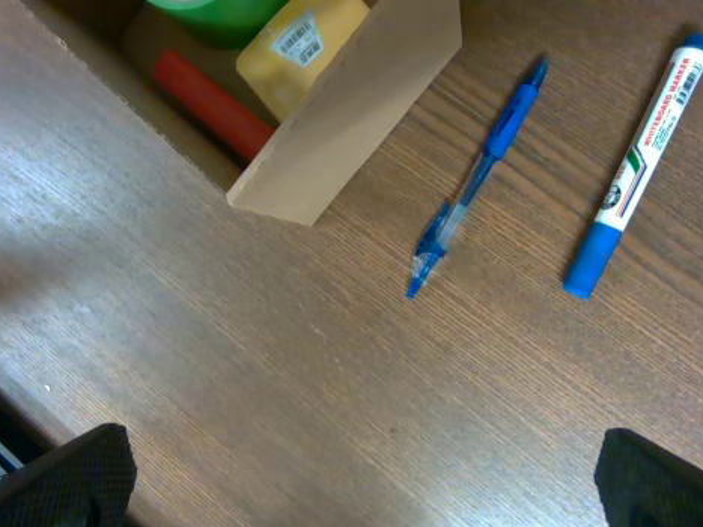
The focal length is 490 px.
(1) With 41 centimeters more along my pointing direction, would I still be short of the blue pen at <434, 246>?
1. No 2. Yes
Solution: 1
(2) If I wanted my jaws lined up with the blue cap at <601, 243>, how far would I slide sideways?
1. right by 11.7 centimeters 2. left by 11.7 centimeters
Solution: 1
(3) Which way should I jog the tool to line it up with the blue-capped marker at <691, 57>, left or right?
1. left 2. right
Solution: 2
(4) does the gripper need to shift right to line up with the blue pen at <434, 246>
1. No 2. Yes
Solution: 2
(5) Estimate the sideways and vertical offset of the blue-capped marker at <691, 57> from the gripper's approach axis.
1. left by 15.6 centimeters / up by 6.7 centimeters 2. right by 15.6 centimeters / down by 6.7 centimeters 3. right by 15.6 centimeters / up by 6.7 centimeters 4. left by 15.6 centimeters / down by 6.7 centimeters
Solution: 3
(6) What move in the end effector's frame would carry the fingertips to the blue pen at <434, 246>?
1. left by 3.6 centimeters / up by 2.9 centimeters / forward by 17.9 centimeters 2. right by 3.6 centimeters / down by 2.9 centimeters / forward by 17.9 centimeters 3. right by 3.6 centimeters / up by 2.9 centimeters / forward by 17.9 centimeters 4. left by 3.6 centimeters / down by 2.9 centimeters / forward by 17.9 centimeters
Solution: 2
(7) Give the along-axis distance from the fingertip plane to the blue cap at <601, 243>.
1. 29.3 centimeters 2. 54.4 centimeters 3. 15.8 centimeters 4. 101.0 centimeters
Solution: 3
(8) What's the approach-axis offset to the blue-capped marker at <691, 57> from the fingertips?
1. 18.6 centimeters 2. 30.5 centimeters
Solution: 1
